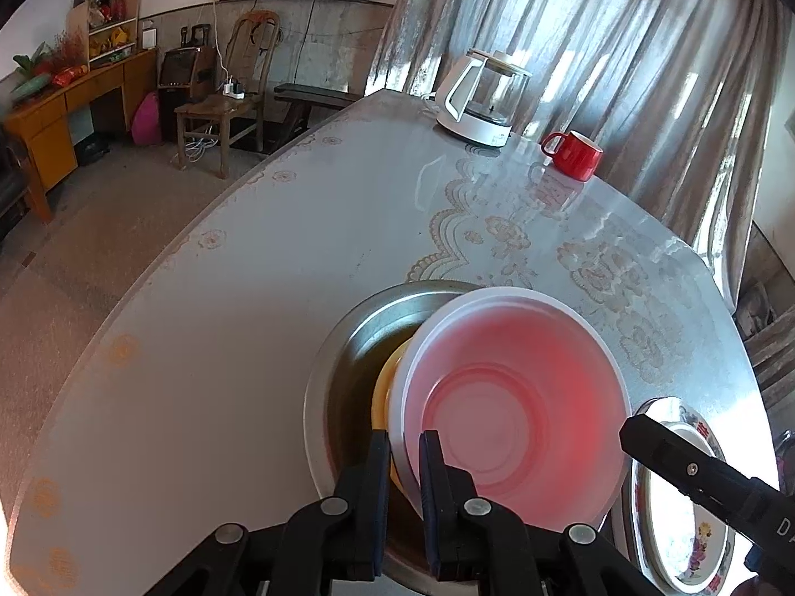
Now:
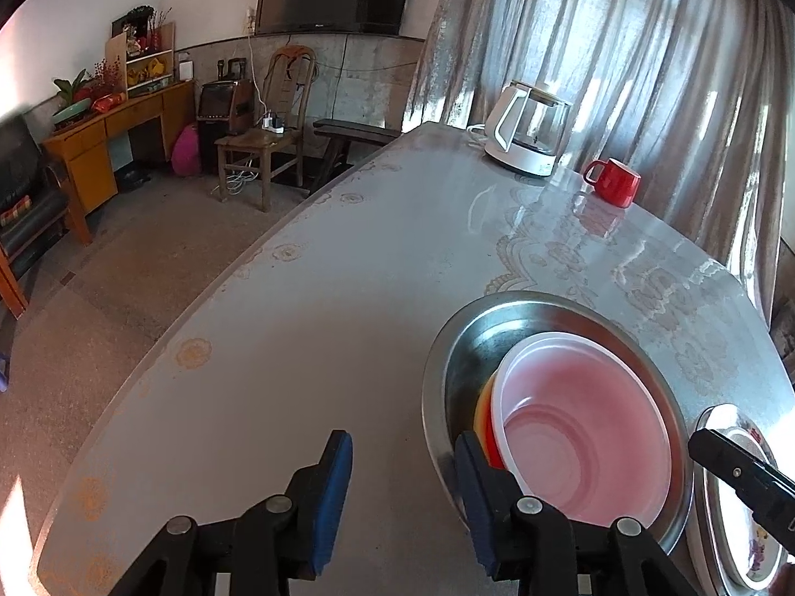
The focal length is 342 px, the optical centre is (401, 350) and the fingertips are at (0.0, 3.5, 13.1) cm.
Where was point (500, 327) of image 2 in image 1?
[398, 322]
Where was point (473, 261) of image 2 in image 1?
[403, 239]
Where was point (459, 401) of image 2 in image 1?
[355, 397]
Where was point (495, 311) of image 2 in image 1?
[397, 304]
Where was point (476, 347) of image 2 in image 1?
[366, 347]
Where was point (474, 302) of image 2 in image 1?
[380, 294]
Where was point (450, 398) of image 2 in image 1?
[339, 398]
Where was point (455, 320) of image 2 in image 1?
[351, 316]
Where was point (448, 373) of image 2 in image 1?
[334, 376]
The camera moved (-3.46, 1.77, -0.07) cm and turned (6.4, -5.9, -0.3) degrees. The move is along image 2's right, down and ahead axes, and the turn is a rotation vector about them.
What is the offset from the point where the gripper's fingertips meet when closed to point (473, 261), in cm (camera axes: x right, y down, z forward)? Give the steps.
Same point in image 1: (403, 239)
Lens distortion: too large to triangulate
Depth ≈ 30.3 cm
Right of the camera ≈ 6.7 cm
Down from the camera ≈ -8.2 cm
From the fingertips = (right, down, depth) - fingertips = (6.7, -8.2, 30.3) - (0.0, 3.5, 13.1) = (6.7, -11.7, 17.2) cm
Between the fingers? no
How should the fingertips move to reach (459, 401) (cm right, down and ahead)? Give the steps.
Same point in image 1: (355, 397)
Lens distortion: small
Corrected for the turn = (355, 397) rotated by (-6.4, 5.9, 0.3) degrees = (390, 436)
Shift in x = 390 - 459 = -69 px
Pixels from centre = 390 - 401 = -11 px
Depth = (focal length · move right - pixels from centre · move ahead) / shift = (342 · (-3.46) - (-11) · (-0.07)) / (-69) = (-1183.32 - 0.77) / (-69) = -1184.09 / (-69) = 17.2 cm
Right of the camera = (x - centre x) · depth / focal length = (459 - 401) · 17.2 / 342 = 2.9 cm
Down from the camera = (y - centre y) · depth / focal length = (401 - 350) · 17.2 / 342 = 2.6 cm
From the fingertips = (right, down, depth) - fingertips = (2.9, 2.6, 17.2) - (0.0, 3.5, 13.1) = (2.9, -0.9, 4.1) cm
Between the fingers? no
